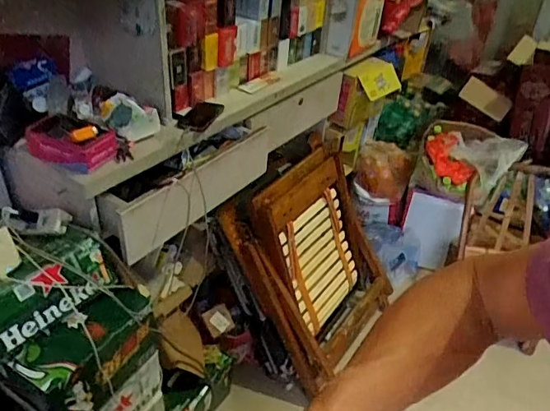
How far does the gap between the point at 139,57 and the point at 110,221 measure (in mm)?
515

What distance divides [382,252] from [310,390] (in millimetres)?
795

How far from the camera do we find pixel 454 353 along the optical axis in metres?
0.404

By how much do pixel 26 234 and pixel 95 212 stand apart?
0.161m

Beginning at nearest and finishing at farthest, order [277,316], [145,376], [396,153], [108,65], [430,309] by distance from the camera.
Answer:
[430,309] → [145,376] → [108,65] → [277,316] → [396,153]

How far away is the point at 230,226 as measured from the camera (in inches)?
62.79

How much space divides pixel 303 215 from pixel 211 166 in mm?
467

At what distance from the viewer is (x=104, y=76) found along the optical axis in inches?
59.32

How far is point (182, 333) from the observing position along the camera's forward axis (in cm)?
157.9

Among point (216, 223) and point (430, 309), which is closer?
point (430, 309)

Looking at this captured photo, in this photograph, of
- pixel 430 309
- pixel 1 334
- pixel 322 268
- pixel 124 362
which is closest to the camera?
pixel 430 309

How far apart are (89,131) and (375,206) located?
5.465 ft

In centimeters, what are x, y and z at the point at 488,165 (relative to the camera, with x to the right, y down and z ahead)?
(84.6, -15.8, 189.2)

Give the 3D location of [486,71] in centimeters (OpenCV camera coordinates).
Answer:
(95.3, -60.7, 215.6)

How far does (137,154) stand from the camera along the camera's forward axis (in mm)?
1162

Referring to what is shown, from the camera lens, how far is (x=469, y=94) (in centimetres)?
221.6

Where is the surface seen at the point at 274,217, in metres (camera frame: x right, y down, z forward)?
(-0.001, 0.041, 1.656)

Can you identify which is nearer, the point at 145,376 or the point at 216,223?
the point at 145,376

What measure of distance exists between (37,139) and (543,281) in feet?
3.456

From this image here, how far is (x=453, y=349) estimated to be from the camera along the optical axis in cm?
40.2

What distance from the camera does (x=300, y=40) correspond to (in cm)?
247.6

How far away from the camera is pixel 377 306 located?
2.043 meters

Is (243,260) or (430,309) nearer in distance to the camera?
(430,309)
